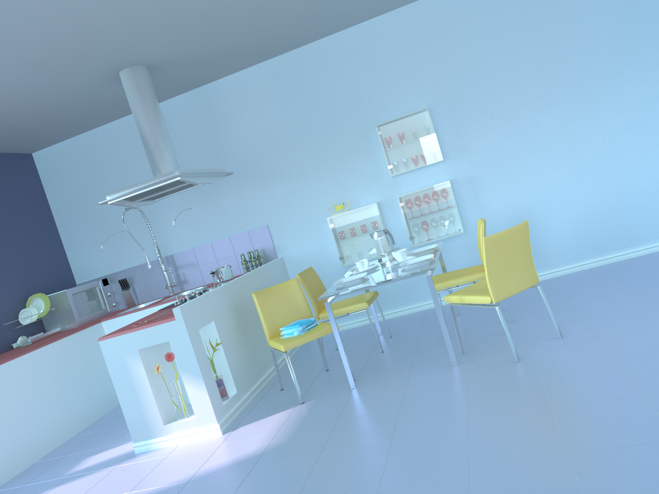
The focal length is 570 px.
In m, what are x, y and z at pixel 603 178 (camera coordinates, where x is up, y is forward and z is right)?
(0.54, 4.53, 2.18)

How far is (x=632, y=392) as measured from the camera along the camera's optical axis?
2.34m

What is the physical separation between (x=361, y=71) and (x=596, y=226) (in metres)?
2.31

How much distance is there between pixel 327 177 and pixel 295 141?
0.43 metres

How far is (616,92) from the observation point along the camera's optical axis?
4.43 meters

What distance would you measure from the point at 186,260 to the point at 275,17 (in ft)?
8.04

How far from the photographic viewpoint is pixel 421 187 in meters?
4.87

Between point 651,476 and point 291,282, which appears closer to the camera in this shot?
point 651,476

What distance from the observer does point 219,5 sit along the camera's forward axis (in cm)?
356

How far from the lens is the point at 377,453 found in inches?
98.4

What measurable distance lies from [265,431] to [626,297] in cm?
237

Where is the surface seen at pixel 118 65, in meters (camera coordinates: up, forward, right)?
(1.29, 4.05, -1.50)

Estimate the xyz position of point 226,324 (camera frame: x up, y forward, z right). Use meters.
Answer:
(-0.52, 3.84, -0.69)

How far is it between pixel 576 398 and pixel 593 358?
451mm

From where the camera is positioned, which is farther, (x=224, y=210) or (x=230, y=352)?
(x=224, y=210)

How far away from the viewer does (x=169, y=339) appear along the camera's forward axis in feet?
11.1

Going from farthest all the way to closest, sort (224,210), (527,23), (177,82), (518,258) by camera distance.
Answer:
(224,210), (177,82), (527,23), (518,258)

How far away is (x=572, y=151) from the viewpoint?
4.56 metres

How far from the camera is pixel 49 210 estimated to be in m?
5.72

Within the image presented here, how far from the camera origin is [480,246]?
13.3 ft

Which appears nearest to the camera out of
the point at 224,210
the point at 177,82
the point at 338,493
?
the point at 338,493

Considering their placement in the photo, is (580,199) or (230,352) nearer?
(230,352)

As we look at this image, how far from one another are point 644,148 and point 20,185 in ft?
18.0
